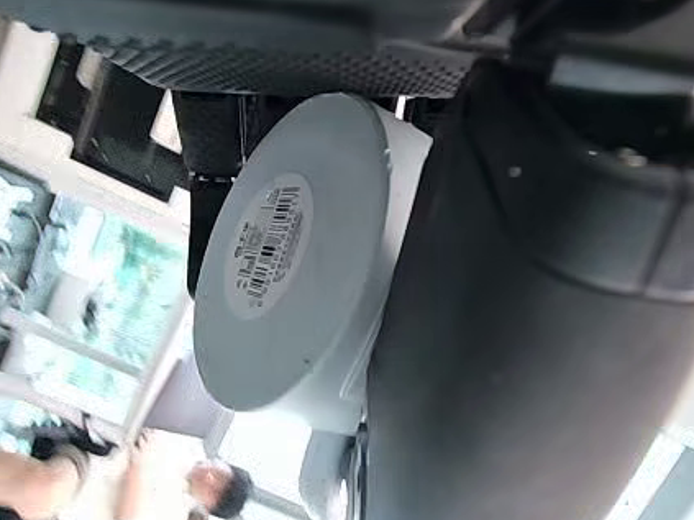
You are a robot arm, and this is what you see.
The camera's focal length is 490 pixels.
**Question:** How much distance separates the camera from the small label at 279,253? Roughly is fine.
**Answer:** 0.09 meters

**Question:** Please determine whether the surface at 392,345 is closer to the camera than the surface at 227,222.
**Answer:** yes

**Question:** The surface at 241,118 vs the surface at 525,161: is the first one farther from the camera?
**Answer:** yes

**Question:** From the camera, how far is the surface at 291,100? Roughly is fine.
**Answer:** 0.12 meters

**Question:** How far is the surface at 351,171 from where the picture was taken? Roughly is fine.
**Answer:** 0.08 meters

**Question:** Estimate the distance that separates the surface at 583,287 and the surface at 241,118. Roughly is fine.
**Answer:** 0.10 meters

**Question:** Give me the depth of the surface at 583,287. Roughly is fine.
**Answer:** 0.05 meters

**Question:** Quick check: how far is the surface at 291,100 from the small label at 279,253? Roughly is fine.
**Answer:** 0.05 meters

